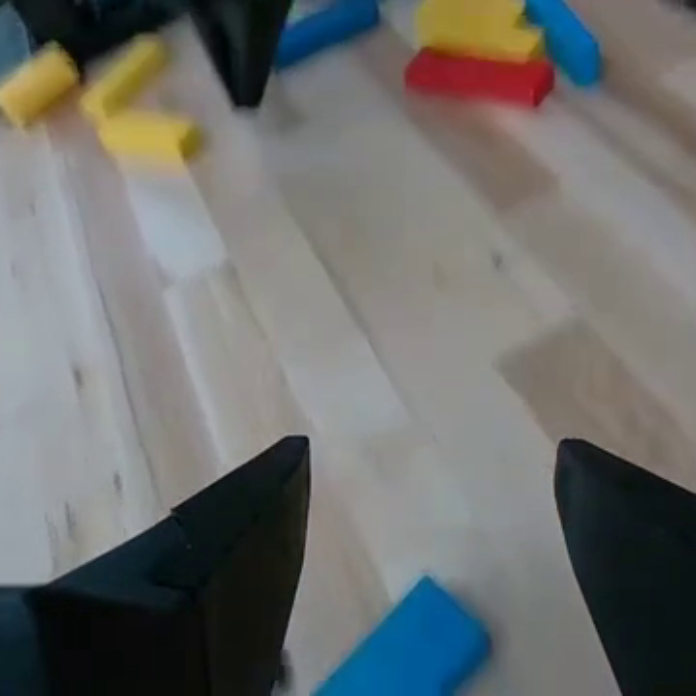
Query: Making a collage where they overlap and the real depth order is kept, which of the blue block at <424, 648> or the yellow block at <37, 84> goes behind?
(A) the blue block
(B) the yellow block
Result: B
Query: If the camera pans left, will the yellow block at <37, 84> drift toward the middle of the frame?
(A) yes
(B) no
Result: A
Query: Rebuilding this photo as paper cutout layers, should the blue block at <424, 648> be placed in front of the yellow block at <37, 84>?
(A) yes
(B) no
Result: A
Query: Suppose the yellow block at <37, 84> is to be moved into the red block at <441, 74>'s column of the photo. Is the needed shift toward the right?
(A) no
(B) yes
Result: B
